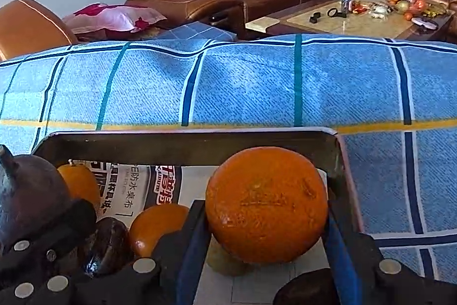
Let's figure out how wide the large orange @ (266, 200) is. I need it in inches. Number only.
1.7
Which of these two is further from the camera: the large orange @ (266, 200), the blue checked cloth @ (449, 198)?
blue checked cloth
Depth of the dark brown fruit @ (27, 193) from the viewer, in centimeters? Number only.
9.8
